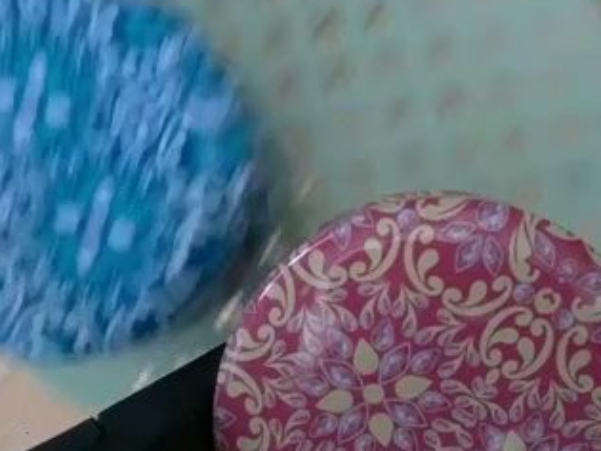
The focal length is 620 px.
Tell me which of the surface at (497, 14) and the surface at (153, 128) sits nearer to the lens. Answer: Of the surface at (153, 128) and the surface at (497, 14), the one nearer the lens is the surface at (153, 128).
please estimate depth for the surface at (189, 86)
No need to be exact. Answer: The camera depth at the surface at (189, 86) is 10 cm.
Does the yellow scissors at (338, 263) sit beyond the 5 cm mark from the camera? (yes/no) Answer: I can't find the yellow scissors in this picture.
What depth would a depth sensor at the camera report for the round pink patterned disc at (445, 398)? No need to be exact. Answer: The round pink patterned disc at (445, 398) is at a depth of 8 cm.
